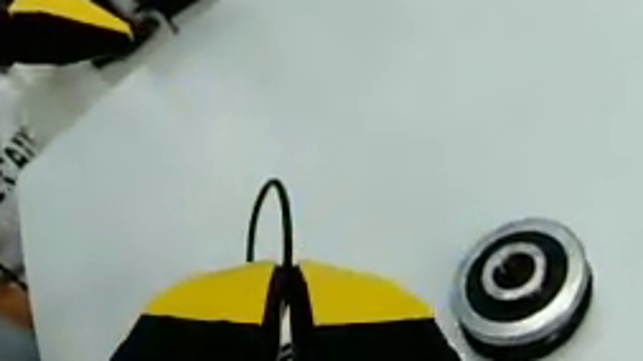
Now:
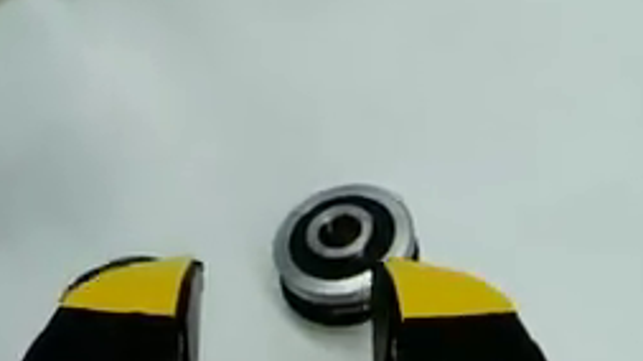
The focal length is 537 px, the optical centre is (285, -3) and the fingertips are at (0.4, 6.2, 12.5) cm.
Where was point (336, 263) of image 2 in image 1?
[517, 303]
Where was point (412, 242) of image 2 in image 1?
[586, 270]
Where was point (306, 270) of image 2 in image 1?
[487, 315]
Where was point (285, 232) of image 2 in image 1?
[459, 281]
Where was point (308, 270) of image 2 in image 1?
[489, 315]
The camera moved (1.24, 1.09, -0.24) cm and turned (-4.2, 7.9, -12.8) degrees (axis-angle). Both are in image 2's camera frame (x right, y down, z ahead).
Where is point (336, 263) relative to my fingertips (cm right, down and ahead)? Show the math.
Same point in image 1: (517, 303)
Lens distortion: too large to triangulate
Depth ≈ 13.5 cm
Right of the camera ≈ 1.4 cm
Down from the camera ≈ 7.3 cm
From the fingertips = (right, down, depth) - fingertips = (1.4, 7.3, 13.5) - (0.4, 6.2, 12.5) = (1.0, 1.1, 1.0) cm
Would closing now pinch that exact spot? maybe
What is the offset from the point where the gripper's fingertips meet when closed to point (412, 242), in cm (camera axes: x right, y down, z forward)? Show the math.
Same point in image 1: (586, 270)
Lens distortion: too large to triangulate
Depth ≈ 13.6 cm
Right of the camera ≈ 3.5 cm
Down from the camera ≈ 6.9 cm
From the fingertips = (right, down, depth) - fingertips = (3.5, 6.9, 13.6) - (0.4, 6.2, 12.5) = (3.1, 0.7, 1.1) cm
Would closing now pinch that exact spot? maybe
